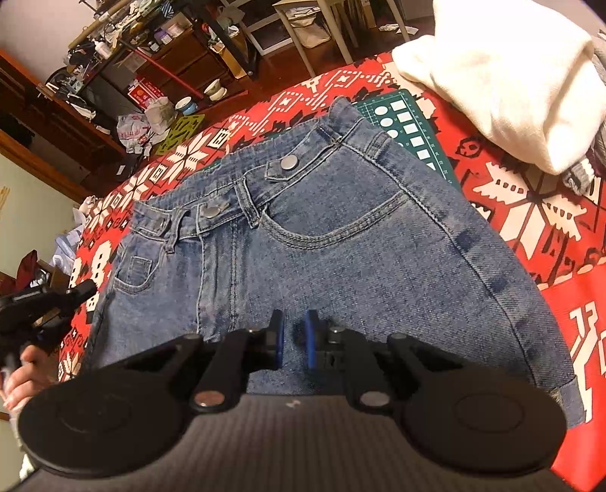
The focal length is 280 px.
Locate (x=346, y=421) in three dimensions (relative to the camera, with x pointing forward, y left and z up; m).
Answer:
(0.050, -0.011, -0.036)

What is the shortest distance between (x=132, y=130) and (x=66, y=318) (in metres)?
2.005

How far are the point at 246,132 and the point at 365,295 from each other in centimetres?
26.7

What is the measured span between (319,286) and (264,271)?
0.168 ft

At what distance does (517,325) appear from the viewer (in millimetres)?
123

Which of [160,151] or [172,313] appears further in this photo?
[160,151]

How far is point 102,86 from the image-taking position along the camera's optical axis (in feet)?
5.475

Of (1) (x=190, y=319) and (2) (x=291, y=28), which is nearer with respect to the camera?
(1) (x=190, y=319)

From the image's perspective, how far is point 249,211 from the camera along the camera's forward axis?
250 millimetres

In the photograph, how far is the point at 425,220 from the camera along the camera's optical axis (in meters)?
0.178

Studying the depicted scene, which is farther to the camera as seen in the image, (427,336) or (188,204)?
(188,204)

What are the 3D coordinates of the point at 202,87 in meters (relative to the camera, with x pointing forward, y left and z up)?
(1.535, 0.583, 1.048)

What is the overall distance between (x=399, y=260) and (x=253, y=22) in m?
1.883

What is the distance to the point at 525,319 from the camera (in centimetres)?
12.2

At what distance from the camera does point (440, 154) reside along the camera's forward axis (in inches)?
7.92

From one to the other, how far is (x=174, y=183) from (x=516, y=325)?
413 mm

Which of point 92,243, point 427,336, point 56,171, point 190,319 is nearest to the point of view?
point 427,336

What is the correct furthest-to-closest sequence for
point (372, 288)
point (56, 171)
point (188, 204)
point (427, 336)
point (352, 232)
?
1. point (56, 171)
2. point (188, 204)
3. point (352, 232)
4. point (372, 288)
5. point (427, 336)

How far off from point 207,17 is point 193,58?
12.50 inches

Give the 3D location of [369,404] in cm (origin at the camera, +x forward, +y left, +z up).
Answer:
(5.4, -1.7, -3.4)

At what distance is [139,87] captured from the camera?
60.42 inches

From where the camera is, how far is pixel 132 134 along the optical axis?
1745 millimetres

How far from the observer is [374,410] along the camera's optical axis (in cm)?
5.2
